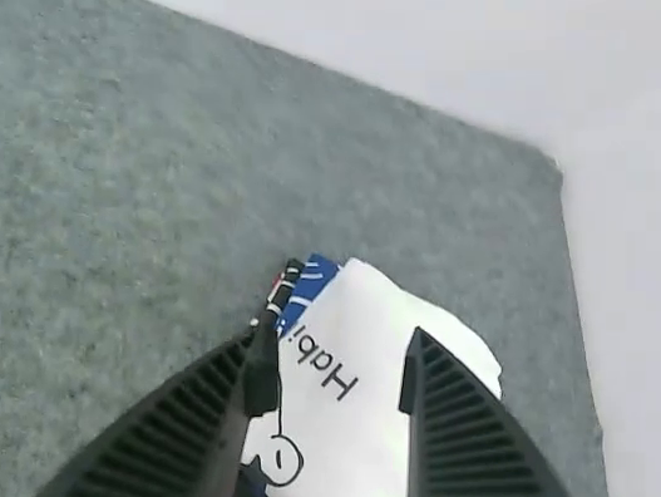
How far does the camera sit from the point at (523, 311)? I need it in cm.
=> The camera is 53.5 cm from the point at (523, 311).
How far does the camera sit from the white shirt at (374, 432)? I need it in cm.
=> The camera is 34.2 cm from the white shirt at (374, 432).
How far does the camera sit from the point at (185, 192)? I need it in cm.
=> The camera is 42.2 cm from the point at (185, 192).
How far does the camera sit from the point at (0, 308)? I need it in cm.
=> The camera is 33.5 cm from the point at (0, 308).
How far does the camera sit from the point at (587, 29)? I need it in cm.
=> The camera is 49.3 cm from the point at (587, 29).
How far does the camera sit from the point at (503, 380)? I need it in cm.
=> The camera is 49.2 cm from the point at (503, 380).
